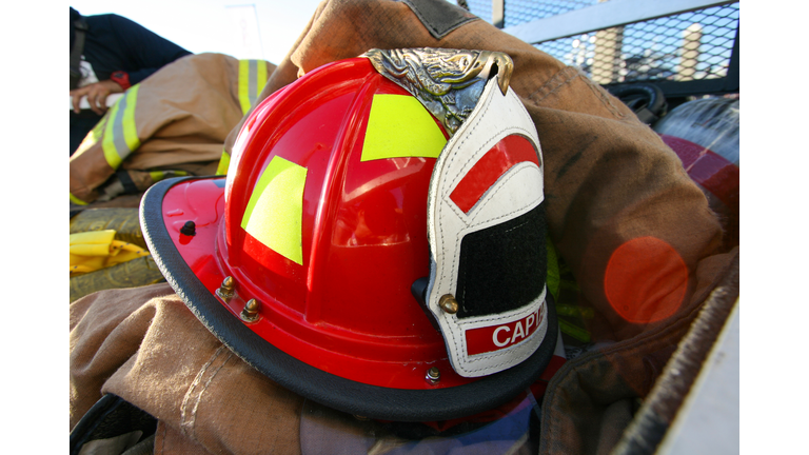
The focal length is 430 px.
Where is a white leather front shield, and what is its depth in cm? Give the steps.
Position in the image: (478, 215)
Endpoints: (480, 375), (489, 80)
Apparent size = sqrt((489 - 480)^2 + (375 - 80)^2) = 295 px
Actual size ≈ 15.7 cm
Depth = focal length * actual size / apparent size = 430 * 15.7 / 295 = 22.9 cm
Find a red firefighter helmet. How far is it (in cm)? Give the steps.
Position in the image: (358, 253)
Endpoints: (165, 180), (548, 357)
Apparent size = sqrt((548 - 165)^2 + (357 - 180)^2) = 422 px
Actual size ≈ 24.2 cm
Depth = focal length * actual size / apparent size = 430 * 24.2 / 422 = 24.7 cm
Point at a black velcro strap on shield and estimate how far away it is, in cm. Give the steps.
Position in the image: (502, 265)
Endpoints: (460, 318), (544, 202)
Apparent size = sqrt((544 - 460)^2 + (318 - 202)^2) = 143 px
Actual size ≈ 7.8 cm
Depth = focal length * actual size / apparent size = 430 * 7.8 / 143 = 23.5 cm
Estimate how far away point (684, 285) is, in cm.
28.8
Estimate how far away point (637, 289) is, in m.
0.30
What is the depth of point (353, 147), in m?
0.24
